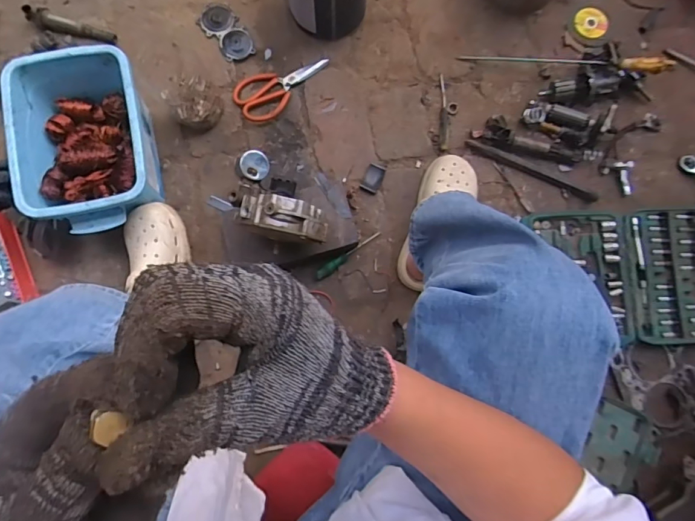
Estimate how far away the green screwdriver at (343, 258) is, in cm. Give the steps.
Opposite edges: (316, 278), (379, 231)
Actual size across the line of sight ≈ 14.6 cm
Size in the image = √((379 − 316)² + (278 − 231)²) = 79 px
Focal length ≈ 430 px
Distance from the camera = focal length × actual size ÷ size in the image = 430 × 14.6 ÷ 79 = 79.5 cm
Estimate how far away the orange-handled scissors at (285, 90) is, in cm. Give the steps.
Opposite edges: (232, 97), (328, 64)
Actual size across the line of sight ≈ 20.0 cm
Size in the image = √((328 − 232)² + (97 − 64)²) = 102 px
Distance from the camera = focal length × actual size ÷ size in the image = 430 × 20.0 ÷ 102 = 84.3 cm
